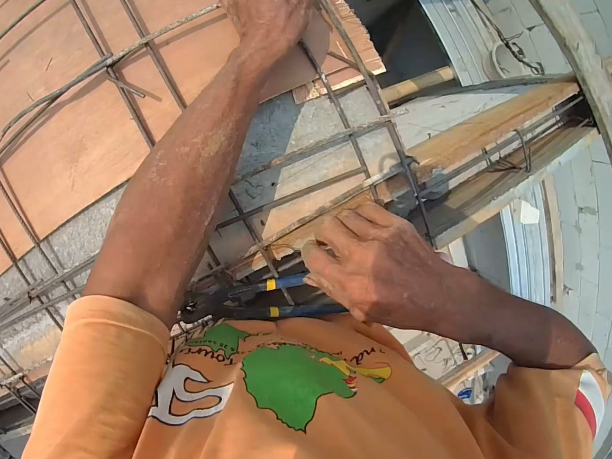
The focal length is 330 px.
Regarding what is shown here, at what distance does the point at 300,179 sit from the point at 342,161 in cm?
5.0

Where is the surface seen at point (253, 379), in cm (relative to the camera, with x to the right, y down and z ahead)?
(-3.4, 10.3, 20.3)

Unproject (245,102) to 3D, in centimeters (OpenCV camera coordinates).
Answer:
(-4.3, -9.6, 22.8)

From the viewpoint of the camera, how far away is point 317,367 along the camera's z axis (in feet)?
0.767

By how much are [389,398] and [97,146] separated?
357mm

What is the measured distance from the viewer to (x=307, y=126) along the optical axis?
1.097 feet

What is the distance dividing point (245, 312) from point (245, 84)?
0.791 ft

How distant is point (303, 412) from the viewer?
0.182m

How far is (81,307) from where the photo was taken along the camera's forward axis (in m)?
0.172

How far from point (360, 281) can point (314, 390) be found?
8.3cm

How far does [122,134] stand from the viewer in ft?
0.936

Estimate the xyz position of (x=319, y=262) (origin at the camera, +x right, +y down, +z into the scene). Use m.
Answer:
(0.011, 0.025, 0.251)

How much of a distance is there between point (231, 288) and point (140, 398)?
0.187 meters

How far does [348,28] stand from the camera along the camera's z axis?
0.313 metres

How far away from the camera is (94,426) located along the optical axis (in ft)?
0.417

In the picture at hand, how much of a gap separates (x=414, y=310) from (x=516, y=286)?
2192 mm

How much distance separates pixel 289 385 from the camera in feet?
0.664

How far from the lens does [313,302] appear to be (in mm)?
377
